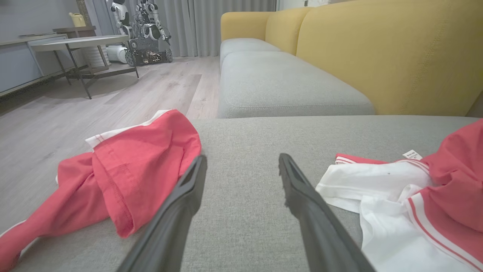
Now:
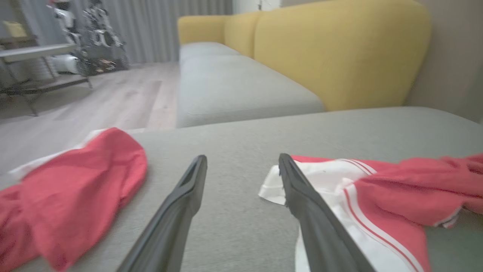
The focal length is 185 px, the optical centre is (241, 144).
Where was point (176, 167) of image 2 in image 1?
[226, 154]
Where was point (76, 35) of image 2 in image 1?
[128, 28]
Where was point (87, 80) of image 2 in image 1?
[135, 69]
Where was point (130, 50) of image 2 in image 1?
[174, 44]
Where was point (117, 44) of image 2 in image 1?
[163, 37]
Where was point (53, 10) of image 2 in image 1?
[110, 4]
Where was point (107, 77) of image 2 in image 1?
[152, 68]
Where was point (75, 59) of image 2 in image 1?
[125, 49]
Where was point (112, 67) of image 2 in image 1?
[157, 59]
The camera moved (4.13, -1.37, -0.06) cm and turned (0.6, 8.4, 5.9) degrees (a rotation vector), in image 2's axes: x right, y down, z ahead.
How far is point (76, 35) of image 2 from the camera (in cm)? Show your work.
Same point in image 1: (128, 28)
Lens distortion: too large to triangulate
Depth ≈ 255.9 cm
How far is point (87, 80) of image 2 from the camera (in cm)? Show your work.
Same point in image 1: (135, 69)
Lens distortion: too large to triangulate
Depth ≈ 194.0 cm
